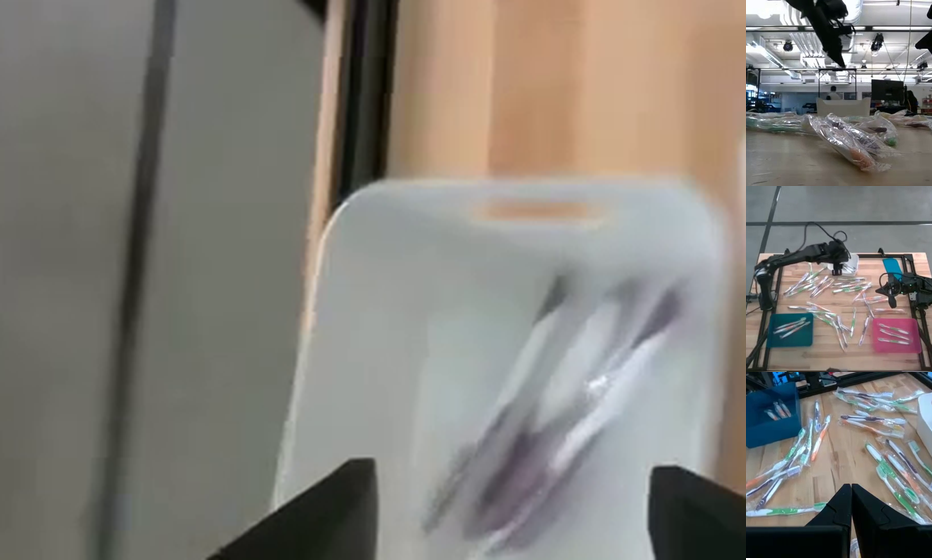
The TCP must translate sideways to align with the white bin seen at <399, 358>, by 1 in to the left.
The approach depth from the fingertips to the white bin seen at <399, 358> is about 7 in.
